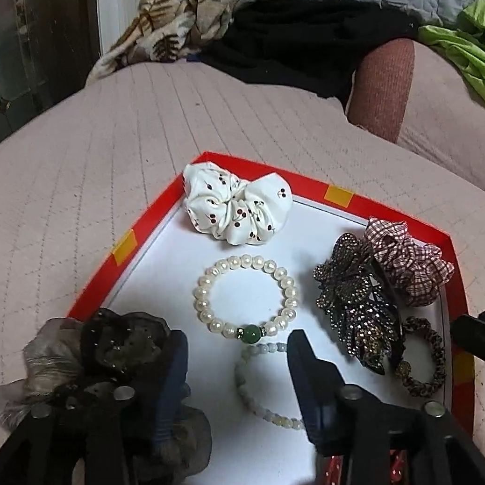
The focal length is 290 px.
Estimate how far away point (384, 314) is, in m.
0.15
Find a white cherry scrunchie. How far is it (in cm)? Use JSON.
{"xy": [239, 211], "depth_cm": 19.6}
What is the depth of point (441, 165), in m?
0.43
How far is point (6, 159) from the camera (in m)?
0.31
